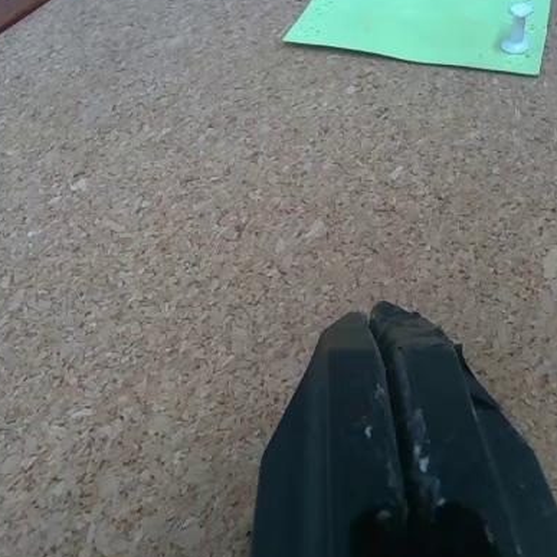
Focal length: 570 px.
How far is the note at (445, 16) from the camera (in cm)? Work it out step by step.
Actual span ≈ 7.6 cm
Opposite edges: (310, 1), (547, 28)
Span in pixels = sqrt((547 - 310)^2 + (28 - 1)^2) = 239 px
Distance = focal length * actual span / span in pixels = 570 * 7.6 / 239 = 18.1 cm
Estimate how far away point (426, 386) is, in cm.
7.1
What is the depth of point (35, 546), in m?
0.09
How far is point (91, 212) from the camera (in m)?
0.13
